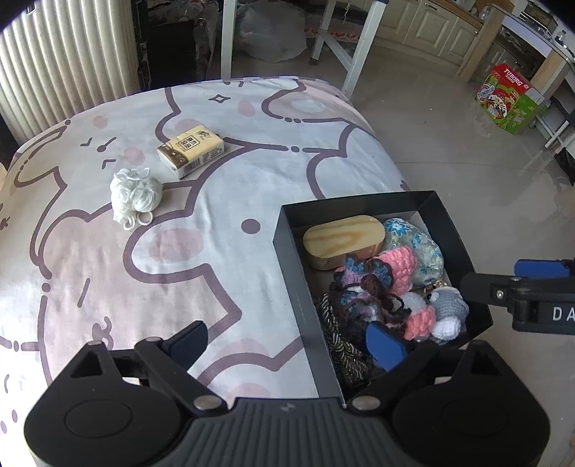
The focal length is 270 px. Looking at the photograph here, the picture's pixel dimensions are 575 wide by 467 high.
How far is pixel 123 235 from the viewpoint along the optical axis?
273 millimetres

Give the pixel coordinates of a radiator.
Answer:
(68, 61)

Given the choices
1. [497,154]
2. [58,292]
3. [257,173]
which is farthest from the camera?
[497,154]

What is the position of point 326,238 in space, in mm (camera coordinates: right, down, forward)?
(42, -25, 277)

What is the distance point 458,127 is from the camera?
861 millimetres

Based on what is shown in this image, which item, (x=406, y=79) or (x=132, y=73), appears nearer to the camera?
(x=132, y=73)

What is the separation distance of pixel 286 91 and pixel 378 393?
0.52 meters

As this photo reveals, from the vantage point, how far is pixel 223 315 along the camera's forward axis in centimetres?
25.8

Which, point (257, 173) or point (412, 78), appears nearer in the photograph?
point (257, 173)

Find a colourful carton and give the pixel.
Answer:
(509, 99)

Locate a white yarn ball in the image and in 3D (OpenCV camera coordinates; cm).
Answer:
(135, 194), at (-16.7, -7.5, 25.7)

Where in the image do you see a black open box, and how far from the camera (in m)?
[293, 259], 0.231 m

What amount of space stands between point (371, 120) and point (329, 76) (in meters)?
0.30

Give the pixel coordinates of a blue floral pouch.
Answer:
[417,241]

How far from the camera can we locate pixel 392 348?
4.29 inches

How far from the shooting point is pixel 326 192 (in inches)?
13.34

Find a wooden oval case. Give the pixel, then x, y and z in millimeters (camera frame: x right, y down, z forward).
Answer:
(343, 239), at (60, -24, 276)

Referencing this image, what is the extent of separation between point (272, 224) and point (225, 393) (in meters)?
0.19

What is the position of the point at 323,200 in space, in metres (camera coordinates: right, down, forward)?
(0.036, -0.059, 0.248)

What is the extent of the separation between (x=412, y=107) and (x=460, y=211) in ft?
1.63

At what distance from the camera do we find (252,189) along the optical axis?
324 mm

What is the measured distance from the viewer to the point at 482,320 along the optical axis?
23.9 cm

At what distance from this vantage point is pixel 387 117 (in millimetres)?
754
